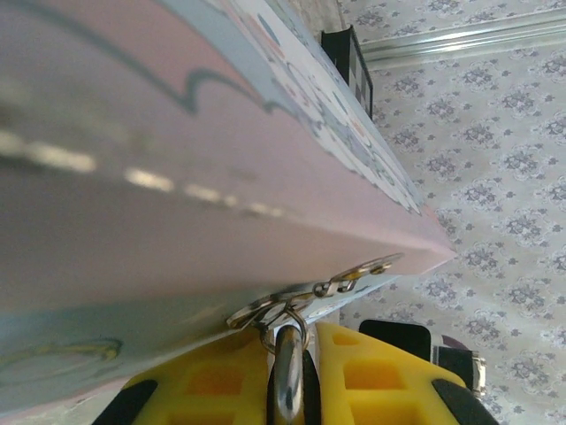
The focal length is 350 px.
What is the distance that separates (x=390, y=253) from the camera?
8.3cm

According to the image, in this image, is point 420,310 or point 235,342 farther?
point 420,310

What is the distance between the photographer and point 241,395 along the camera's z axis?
60mm

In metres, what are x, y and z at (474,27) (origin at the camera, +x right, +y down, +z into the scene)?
(0.352, -0.350, 0.646)

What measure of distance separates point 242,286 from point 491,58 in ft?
2.544

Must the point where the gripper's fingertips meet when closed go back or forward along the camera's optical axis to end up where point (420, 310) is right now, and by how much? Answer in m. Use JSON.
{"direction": "forward", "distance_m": 0.522}

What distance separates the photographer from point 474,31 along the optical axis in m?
0.649

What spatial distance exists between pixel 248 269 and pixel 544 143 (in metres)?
0.715

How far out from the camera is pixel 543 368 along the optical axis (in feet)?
1.759

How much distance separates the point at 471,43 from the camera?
66.0 centimetres

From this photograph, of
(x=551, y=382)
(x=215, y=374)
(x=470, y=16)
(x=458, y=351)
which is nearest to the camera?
(x=215, y=374)

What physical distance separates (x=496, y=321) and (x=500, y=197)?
214 mm

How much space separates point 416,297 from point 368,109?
343 millimetres

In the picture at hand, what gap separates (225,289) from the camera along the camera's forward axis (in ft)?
0.210

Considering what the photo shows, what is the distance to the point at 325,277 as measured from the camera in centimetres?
7.9

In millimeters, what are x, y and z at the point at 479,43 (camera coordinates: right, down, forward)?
(368, -323, 656)

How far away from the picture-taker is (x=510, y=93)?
2.073 ft

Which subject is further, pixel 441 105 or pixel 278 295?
pixel 441 105

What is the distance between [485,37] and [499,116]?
155 mm

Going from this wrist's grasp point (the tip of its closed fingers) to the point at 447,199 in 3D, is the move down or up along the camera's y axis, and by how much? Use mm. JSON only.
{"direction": "up", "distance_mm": 60}

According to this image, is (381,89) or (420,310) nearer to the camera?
(420,310)

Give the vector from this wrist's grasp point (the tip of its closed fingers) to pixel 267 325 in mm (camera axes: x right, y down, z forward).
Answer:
(-6, -8, -10)

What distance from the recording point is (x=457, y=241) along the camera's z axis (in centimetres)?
61.6

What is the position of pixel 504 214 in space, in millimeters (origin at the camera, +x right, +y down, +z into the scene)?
(378, 3, 598)

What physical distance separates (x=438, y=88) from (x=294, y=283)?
725 millimetres

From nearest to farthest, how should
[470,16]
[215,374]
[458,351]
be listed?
1. [215,374]
2. [458,351]
3. [470,16]

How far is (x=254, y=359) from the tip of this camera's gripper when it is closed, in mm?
24
